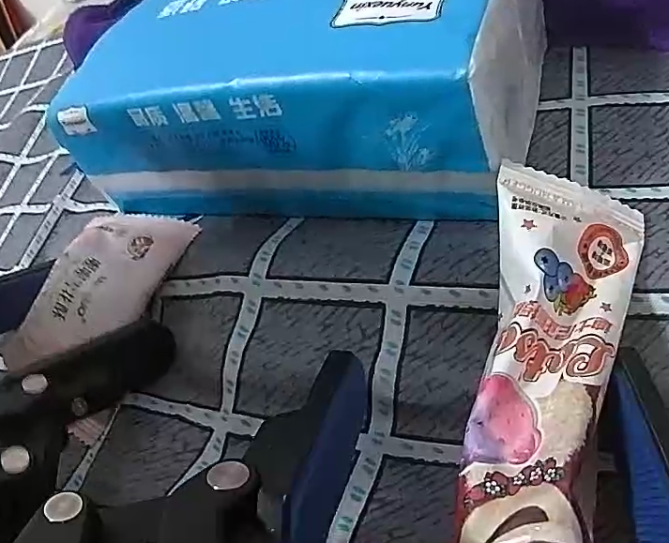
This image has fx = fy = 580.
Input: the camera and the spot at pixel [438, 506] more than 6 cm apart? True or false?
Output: true
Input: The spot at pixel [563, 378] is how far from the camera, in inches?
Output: around 3.9 in
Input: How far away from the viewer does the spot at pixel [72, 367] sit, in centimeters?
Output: around 13.4 cm
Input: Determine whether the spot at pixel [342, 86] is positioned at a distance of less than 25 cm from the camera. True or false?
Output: true
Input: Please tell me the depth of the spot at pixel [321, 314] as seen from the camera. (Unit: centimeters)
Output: around 15.1 cm
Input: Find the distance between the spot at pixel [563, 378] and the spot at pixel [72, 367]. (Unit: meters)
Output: around 0.114 m
